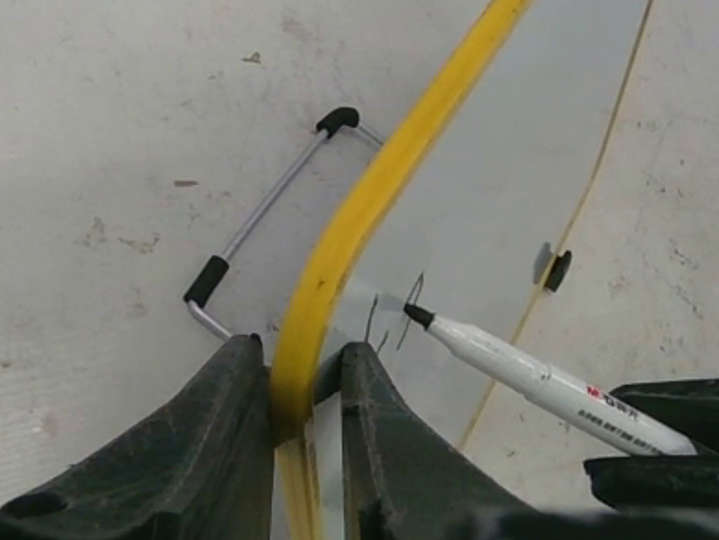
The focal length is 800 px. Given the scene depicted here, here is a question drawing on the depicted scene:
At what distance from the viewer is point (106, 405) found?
1.136 feet

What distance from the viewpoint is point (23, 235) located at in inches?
13.88

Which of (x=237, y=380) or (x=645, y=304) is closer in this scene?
(x=237, y=380)

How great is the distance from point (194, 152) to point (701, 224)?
38.7 centimetres

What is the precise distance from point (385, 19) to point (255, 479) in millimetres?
440

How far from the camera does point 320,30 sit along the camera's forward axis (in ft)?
1.574

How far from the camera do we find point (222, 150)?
1.374 ft

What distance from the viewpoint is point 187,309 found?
0.380 meters

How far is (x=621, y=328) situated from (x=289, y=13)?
286mm

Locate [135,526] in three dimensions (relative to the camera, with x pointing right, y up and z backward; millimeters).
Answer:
(-17, -20, -62)

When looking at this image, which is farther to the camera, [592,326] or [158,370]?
[592,326]

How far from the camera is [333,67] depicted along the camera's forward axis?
47.5cm

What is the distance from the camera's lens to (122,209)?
380 mm

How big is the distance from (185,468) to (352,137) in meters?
0.391

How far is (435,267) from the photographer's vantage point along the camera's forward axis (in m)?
0.185

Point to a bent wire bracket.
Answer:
(263,208)

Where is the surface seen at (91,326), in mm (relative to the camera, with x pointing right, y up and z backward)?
(-120, -25, -355)

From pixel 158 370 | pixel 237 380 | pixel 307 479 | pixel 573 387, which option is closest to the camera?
pixel 237 380
